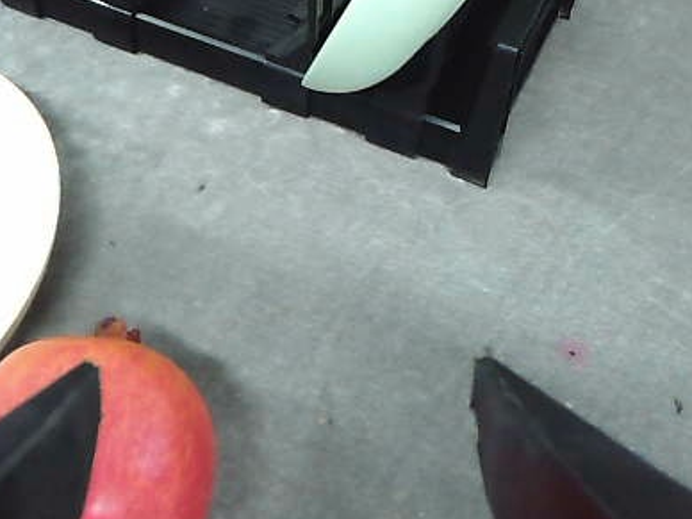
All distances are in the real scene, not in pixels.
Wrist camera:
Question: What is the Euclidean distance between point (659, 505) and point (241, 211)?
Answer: about 255 millimeters

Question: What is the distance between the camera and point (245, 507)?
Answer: about 272 millimeters

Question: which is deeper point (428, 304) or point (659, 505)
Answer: point (428, 304)

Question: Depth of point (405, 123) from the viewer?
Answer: about 327 millimeters

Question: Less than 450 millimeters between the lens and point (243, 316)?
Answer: yep

